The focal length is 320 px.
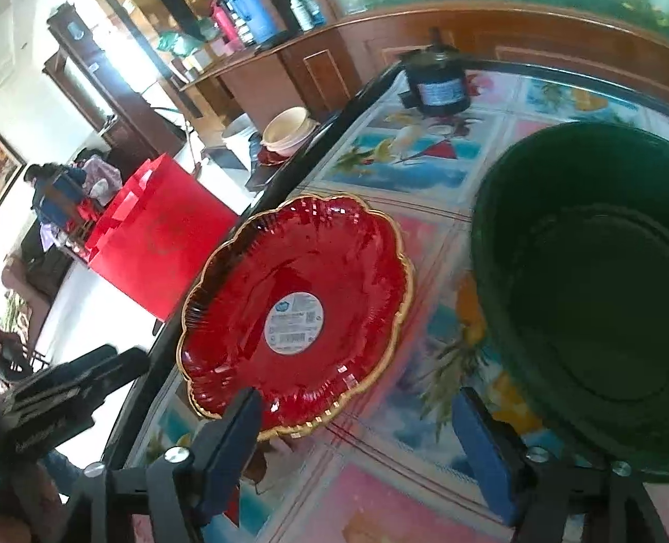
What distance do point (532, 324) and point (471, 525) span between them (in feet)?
0.361

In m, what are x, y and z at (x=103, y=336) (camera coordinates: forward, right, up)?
(1.773, -1.643, -0.397)

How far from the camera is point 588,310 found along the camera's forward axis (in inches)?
5.35

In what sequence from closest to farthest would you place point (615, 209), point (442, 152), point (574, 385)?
point (574, 385)
point (615, 209)
point (442, 152)

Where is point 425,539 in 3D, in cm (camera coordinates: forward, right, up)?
(10.7, 4.2, -12.7)

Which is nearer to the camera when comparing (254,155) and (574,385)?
(574,385)

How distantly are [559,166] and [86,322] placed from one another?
2.936 m

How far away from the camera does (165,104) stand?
2.993 m

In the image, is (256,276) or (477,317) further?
(256,276)

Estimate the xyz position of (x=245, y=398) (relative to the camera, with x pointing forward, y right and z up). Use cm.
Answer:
(9.7, -3.1, -4.2)

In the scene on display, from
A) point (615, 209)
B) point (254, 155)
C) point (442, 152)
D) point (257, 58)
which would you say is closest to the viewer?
point (615, 209)

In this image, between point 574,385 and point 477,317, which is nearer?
point 574,385

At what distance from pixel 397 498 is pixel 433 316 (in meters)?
0.102

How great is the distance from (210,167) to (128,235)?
2.141 m

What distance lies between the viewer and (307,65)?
1.059 meters

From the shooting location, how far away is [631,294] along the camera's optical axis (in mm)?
124

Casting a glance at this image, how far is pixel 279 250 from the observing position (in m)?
0.240

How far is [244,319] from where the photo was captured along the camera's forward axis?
221mm

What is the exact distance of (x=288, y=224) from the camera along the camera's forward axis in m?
0.239

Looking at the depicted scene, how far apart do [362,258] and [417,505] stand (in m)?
0.146

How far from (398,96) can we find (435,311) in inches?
9.70

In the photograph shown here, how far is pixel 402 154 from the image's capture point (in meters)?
0.263

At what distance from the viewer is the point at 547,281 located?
0.154m
